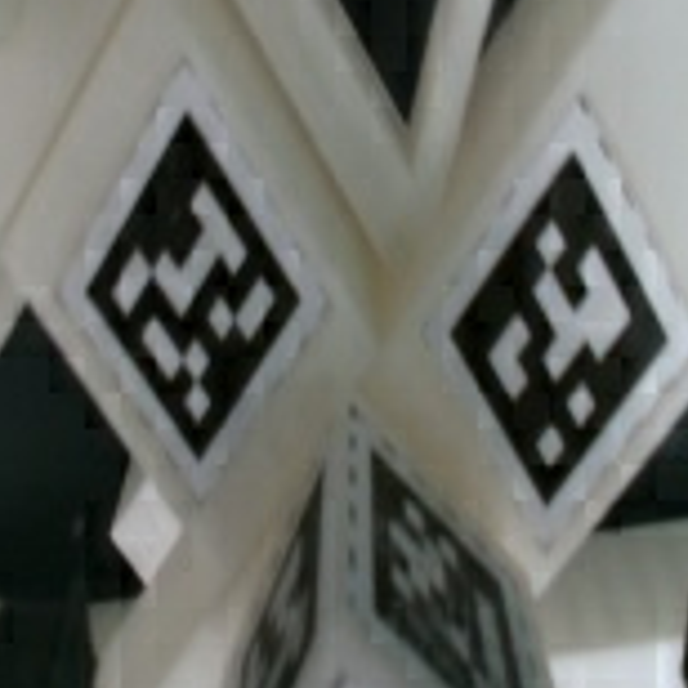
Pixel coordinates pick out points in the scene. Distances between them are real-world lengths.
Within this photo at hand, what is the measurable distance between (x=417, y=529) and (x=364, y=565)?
0.53 inches

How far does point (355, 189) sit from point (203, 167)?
0.067 ft

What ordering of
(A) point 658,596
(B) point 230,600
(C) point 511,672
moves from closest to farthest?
(C) point 511,672, (B) point 230,600, (A) point 658,596

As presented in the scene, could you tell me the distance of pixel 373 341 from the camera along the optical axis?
0.090 metres

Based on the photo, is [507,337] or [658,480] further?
[658,480]

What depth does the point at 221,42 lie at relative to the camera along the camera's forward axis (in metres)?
0.085

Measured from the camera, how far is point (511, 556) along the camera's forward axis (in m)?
0.096

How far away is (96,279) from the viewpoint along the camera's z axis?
8.9cm

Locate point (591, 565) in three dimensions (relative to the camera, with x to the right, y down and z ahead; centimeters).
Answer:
(6.9, 3.4, 19.9)

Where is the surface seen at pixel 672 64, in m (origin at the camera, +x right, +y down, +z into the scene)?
(0.038, -0.018, 0.081)

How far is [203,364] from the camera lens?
0.092m

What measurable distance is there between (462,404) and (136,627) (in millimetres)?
67

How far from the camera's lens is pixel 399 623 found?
0.229 feet

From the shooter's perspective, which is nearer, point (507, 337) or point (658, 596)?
point (507, 337)

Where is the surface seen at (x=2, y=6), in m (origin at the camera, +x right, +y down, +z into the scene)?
(-0.037, -0.021, 0.076)

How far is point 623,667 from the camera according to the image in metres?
0.187

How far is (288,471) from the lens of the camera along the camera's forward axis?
0.095 m

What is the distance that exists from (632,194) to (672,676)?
0.422ft

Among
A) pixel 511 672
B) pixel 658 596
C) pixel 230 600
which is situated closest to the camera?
pixel 511 672

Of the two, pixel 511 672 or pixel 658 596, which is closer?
pixel 511 672

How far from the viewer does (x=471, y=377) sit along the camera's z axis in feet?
0.298

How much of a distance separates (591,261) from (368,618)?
0.132 ft
